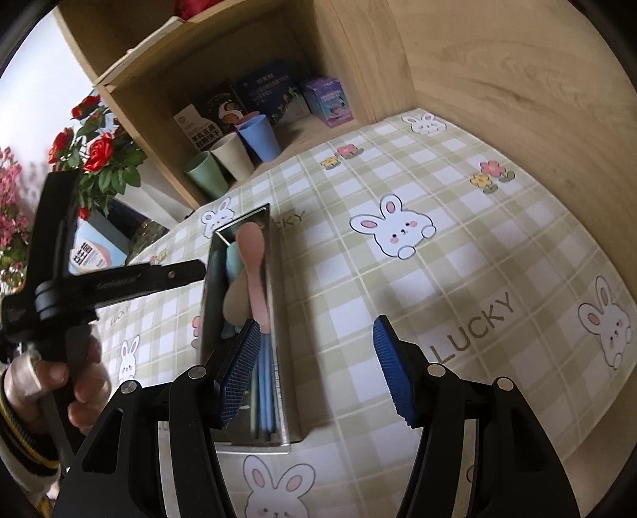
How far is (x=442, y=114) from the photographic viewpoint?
36.8cm

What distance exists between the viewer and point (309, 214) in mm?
339

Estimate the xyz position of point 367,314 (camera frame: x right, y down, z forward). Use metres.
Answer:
(0.050, 0.046, 0.225)

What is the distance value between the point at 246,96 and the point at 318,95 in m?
0.24

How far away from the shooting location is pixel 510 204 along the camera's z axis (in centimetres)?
22.1

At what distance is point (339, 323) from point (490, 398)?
0.579 ft

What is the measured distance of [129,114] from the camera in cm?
30.0

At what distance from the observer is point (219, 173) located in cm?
50.5

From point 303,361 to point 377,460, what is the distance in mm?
116

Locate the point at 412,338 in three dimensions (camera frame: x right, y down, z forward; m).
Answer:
(0.085, 0.063, 0.195)

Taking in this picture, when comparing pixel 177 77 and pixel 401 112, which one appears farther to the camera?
pixel 177 77

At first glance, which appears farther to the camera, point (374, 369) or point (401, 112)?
point (401, 112)

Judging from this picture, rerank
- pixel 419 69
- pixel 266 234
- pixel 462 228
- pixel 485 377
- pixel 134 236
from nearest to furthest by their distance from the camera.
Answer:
1. pixel 485 377
2. pixel 462 228
3. pixel 266 234
4. pixel 419 69
5. pixel 134 236

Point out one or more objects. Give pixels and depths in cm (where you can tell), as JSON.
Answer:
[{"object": "wooden wall", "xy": [518, 80]}, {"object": "pink spoon", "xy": [253, 255], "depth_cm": 28.6}, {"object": "box", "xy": [275, 303], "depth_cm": 23.3}]

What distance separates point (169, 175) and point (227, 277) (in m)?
0.29

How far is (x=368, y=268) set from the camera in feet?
0.83

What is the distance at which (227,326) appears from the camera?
10.31 inches

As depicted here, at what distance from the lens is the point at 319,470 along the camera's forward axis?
0.15m
